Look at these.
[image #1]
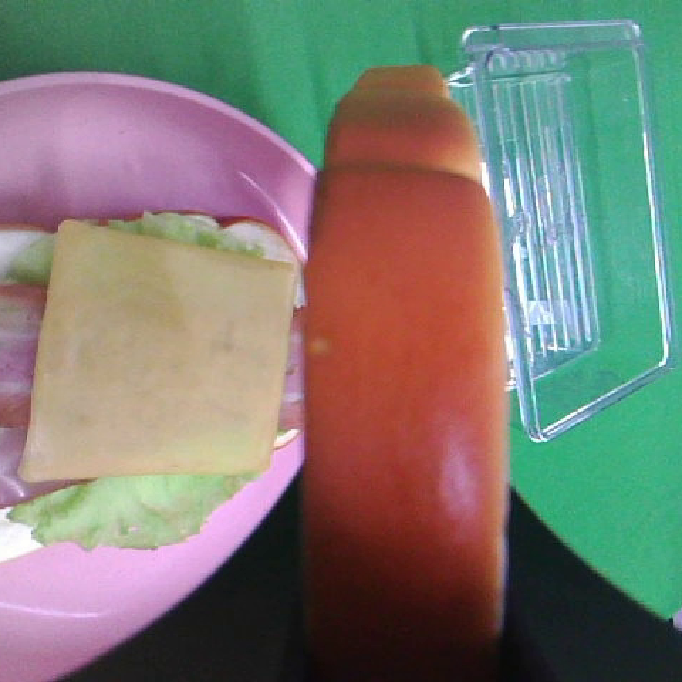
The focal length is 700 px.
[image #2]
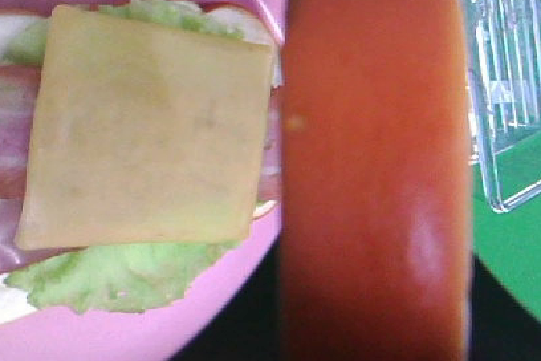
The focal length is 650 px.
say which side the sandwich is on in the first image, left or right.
Left
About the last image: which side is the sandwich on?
Left
